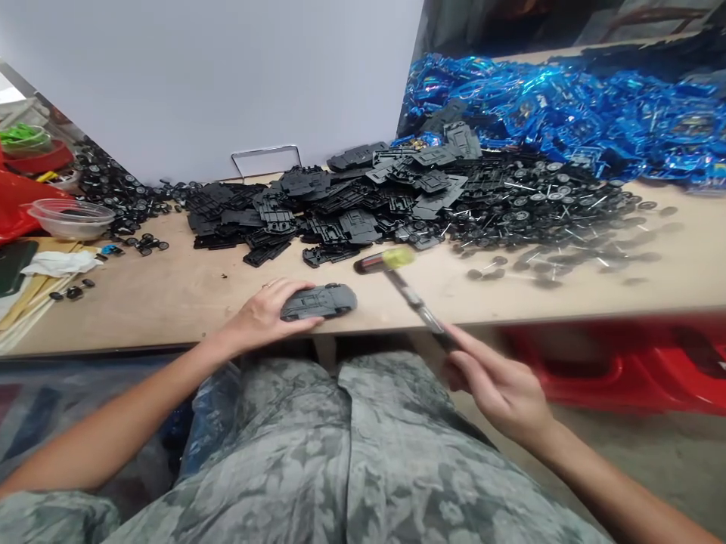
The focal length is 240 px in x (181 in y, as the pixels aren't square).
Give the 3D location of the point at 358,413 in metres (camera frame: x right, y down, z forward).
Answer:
(-0.005, 0.188, 0.241)

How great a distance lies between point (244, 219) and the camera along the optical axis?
0.43 metres

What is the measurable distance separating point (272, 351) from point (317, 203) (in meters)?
0.38

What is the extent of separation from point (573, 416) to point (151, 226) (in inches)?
62.80

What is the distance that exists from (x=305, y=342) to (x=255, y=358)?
0.13 m

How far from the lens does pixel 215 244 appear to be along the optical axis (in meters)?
0.42

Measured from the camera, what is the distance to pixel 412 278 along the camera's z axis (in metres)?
0.41

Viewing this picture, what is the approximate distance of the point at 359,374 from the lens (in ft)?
1.16

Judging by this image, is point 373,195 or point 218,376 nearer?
point 373,195

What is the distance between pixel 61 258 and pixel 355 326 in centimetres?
56.5

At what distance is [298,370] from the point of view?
42.4 centimetres

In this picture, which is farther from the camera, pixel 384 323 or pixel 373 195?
pixel 373 195

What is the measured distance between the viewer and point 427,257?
0.44m

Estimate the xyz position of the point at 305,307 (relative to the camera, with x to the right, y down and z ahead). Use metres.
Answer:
(-0.081, 0.066, 0.323)

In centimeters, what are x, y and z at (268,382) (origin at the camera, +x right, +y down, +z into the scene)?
(-16.7, 26.2, 39.5)

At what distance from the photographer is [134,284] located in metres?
0.36

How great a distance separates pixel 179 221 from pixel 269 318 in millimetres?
411

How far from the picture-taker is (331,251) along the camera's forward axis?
1.354ft

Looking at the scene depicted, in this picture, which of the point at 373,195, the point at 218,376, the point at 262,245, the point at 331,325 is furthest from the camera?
the point at 218,376

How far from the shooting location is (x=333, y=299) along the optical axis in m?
0.35

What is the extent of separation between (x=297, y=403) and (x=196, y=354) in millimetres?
161

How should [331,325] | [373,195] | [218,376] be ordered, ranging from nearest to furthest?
[331,325] → [373,195] → [218,376]

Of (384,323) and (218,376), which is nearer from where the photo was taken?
(384,323)
